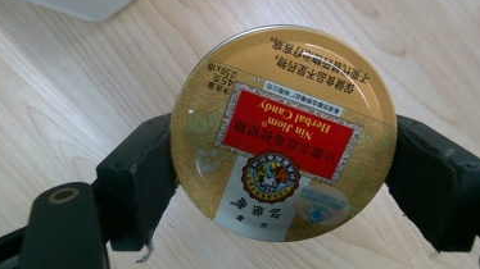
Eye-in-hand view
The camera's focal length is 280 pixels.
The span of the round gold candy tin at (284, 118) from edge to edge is 0.07 m.
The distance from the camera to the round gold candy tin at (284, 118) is 0.08 m.
